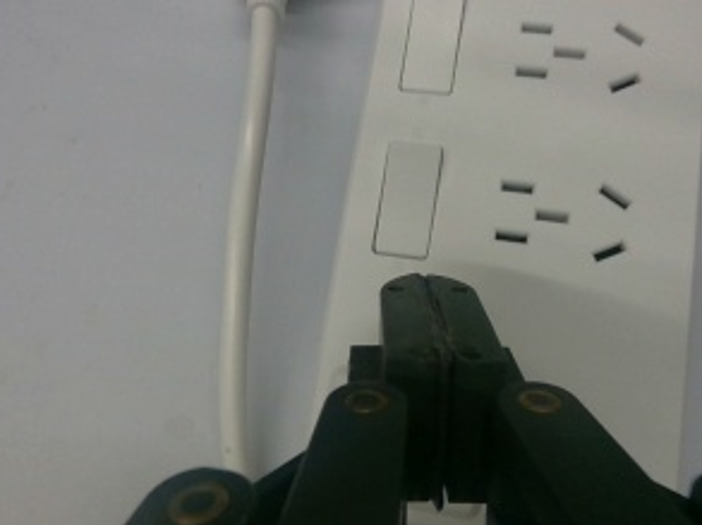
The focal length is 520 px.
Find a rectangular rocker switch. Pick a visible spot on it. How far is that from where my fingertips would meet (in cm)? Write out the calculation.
Where the fingertips would meet: at (418, 317), depth ≈ 11.2 cm
Rectangular rocker switch: at (406, 197), depth ≈ 12.9 cm
Forward = object depth - fingertip depth = 12.9 - 11.2 = 1.7 cm
Right of the fingertips ≈ -0.2 cm
Down from the fingertips ≈ -2.9 cm
Straight-line distance = √(forward² + right² + down²) = √(1.7² + (-0.2)² + (-2.9)²) = 3.4 cm
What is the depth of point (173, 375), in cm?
15.3
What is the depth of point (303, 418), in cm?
14.7
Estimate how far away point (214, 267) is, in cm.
15.8
